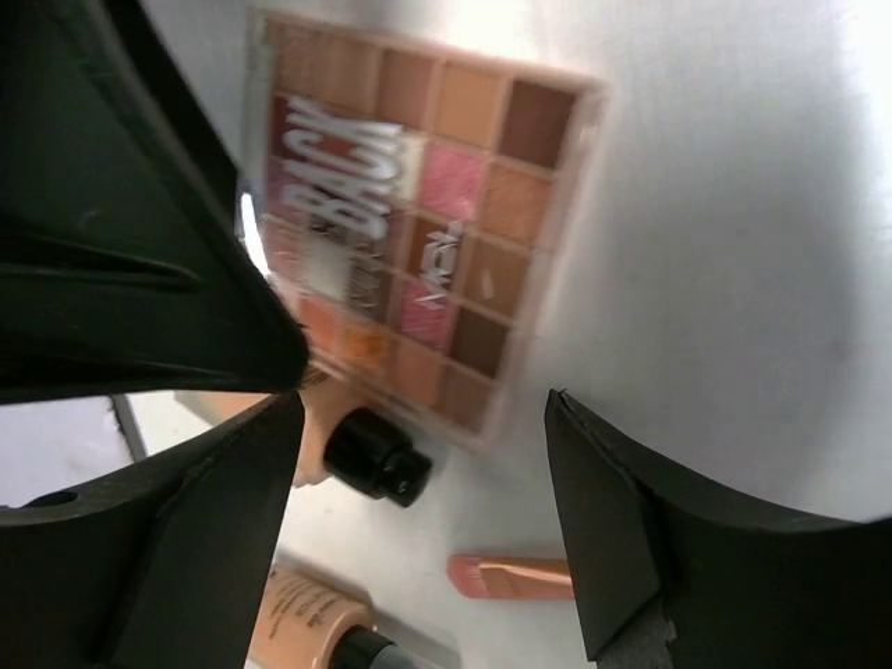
Compared with panning left, does panning the camera right carry less or more chance of the beige bottle at <311, 626> blocking the middle of the view?
less
Suppose the right arm holds the palette and the left arm holds the black cap at <370, 453>, each across its width. Which arm has its fingers closer together, right arm or left arm?
left arm
Suppose a life-size photo of the palette is scaled to the real-world size of the black cap at <370, 453>. Does it get reduced?
yes
If y counts upward from the bottom of the image, does max(y of the palette, y of the black cap at <370, 453>) equal the y of the palette?
yes
